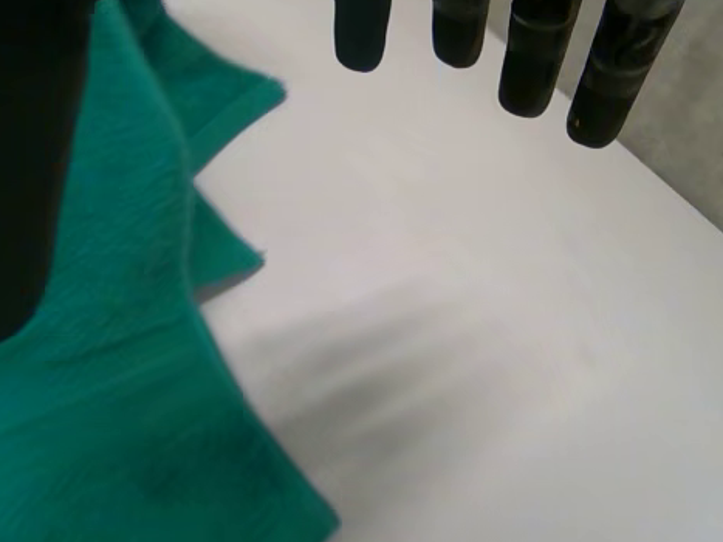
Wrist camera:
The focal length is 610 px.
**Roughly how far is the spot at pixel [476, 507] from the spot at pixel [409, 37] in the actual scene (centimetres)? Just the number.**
51.8

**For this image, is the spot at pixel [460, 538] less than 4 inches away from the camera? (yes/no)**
no

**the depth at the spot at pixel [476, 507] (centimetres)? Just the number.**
28.2

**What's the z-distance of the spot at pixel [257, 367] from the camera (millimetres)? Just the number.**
288

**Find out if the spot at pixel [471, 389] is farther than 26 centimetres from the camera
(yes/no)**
yes

